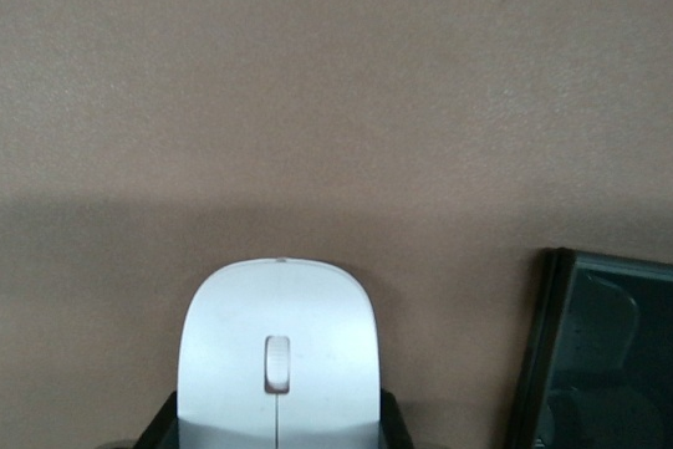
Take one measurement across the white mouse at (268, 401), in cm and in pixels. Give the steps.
Physical size ≈ 5.6 cm
Edge pixels: (178, 401), (378, 401)
Size in the image = 378 − 178 = 200 px
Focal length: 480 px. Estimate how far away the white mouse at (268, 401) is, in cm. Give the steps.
Distance from the camera = focal length × physical size / size in the image = 480 × 5.6 / 200 = 13.4 cm
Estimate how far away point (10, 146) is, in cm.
14.3
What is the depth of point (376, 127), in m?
0.139
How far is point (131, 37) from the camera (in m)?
0.138
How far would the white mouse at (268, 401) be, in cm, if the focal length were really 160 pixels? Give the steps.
Distance from the camera = focal length × physical size / size in the image = 160 × 5.6 / 200 = 4.5 cm
